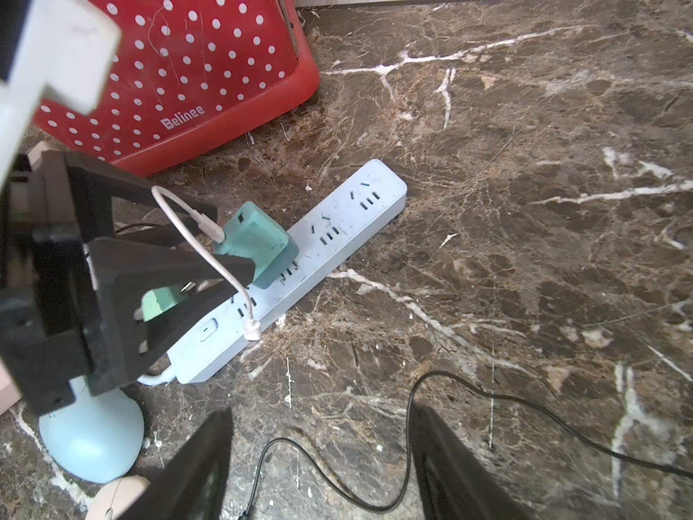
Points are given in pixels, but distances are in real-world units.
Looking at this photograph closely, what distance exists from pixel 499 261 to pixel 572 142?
116 millimetres

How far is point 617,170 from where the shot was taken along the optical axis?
243 millimetres

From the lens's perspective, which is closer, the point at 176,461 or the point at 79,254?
the point at 176,461

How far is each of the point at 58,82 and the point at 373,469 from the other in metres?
0.245

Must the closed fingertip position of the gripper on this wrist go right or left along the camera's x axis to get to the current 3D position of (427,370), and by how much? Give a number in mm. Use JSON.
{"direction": "right", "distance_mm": 65}

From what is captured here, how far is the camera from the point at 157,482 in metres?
0.060

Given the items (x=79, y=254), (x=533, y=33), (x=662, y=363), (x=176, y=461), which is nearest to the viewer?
(x=176, y=461)

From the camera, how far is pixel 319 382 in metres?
0.226

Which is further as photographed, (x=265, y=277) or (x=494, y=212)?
(x=494, y=212)

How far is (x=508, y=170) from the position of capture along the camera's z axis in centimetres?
25.8

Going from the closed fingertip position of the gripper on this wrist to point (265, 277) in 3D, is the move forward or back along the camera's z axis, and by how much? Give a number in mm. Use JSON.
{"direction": "forward", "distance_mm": 124}

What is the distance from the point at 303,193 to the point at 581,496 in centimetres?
28.1

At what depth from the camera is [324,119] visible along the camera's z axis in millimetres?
312

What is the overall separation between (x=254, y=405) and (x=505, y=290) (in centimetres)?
21.0

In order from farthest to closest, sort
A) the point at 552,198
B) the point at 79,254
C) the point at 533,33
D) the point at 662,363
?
the point at 533,33 > the point at 552,198 > the point at 662,363 > the point at 79,254

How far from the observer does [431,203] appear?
260 mm

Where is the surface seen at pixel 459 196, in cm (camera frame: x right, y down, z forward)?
(9.5, -5.1, 25.8)

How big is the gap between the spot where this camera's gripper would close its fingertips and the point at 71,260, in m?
0.116

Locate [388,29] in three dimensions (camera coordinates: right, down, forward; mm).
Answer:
(47, -247, 338)

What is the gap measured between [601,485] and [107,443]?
33.6cm

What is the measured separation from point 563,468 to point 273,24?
36.5 cm

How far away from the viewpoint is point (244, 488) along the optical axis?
0.210 meters

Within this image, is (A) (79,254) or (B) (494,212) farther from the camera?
(B) (494,212)

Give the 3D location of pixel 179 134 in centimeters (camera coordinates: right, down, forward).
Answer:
(-17.4, -12.2, 28.6)

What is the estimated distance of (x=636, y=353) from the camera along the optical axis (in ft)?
0.666

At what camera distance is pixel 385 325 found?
0.232 m

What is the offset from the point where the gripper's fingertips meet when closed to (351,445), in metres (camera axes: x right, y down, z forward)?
(0.010, 0.073, 0.114)
